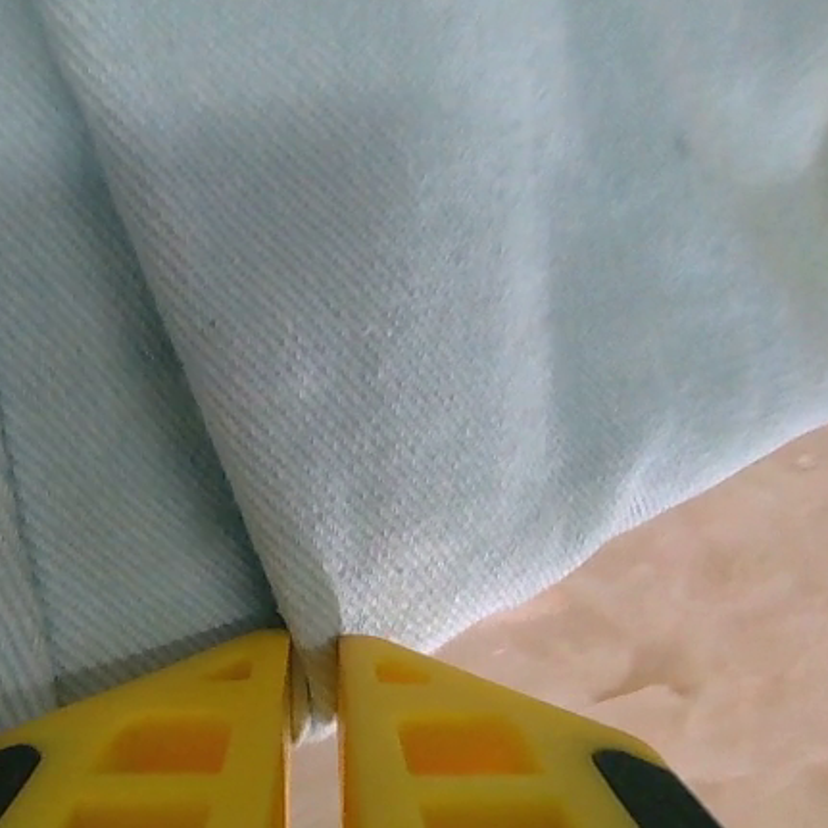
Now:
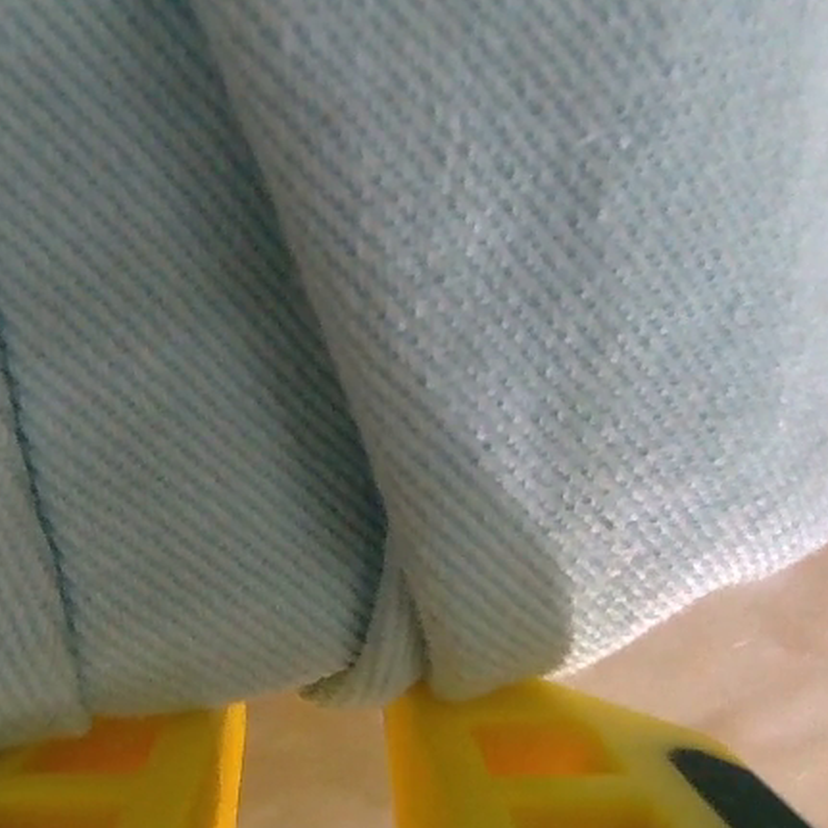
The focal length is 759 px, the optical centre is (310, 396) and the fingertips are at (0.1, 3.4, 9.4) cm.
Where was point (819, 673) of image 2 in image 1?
[557, 675]
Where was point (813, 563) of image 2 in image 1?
[546, 597]
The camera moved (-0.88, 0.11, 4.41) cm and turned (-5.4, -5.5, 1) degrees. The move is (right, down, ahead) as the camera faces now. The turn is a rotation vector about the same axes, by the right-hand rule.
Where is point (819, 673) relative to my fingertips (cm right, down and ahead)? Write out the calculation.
In image 1: (557, 675)
Lens distortion: small
With the camera's turn undone = (557, 675) rotated by (5.4, 5.5, -1) degrees = (636, 600)
Parallax in x = 636 - 819 = -183 px
Pixels from centre = 636 - 310 = 326 px
Depth = (focal length · move right - pixels from centre · move ahead) / parallax = (759 · (-0.88) - 326 · 4.41) / (-183) = (-667.92 - 1437.66) / (-183) = -2105.58 / (-183) = 11.5 cm
Right of the camera = (x - centre x) · depth / focal length = (819 - 310) · 11.5 / 759 = 7.7 cm
Down from the camera = (y - centre y) · depth / focal length = (673 - 396) · 11.5 / 759 = 4.2 cm
Offset = (right, down, depth) - fingertips = (7.7, 4.2, 11.5) - (0.1, 3.4, 9.4) = (7.6, 0.8, 2.1) cm
Is that point where the fingertips would close? no
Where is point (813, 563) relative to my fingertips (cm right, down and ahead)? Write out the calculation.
In image 1: (546, 597)
Lens distortion: small
With the camera's turn undone = (546, 597) rotated by (5.4, 5.5, -1) degrees = (626, 523)
Parallax in x = 626 - 813 = -187 px
Pixels from centre = 626 - 310 = 316 px
Depth = (focal length · move right - pixels from centre · move ahead) / parallax = (759 · (-0.88) - 316 · 4.41) / (-187) = (-667.92 - 1393.56) / (-187) = -2061.48 / (-187) = 11.0 cm
Right of the camera = (x - centre x) · depth / focal length = (813 - 310) · 11.0 / 759 = 7.3 cm
Down from the camera = (y - centre y) · depth / focal length = (563 - 396) · 11.0 / 759 = 2.4 cm
Offset = (right, down, depth) - fingertips = (7.3, 2.4, 11.0) - (0.1, 3.4, 9.4) = (7.2, -1.0, 1.6) cm
Is that point where the fingertips would close? no
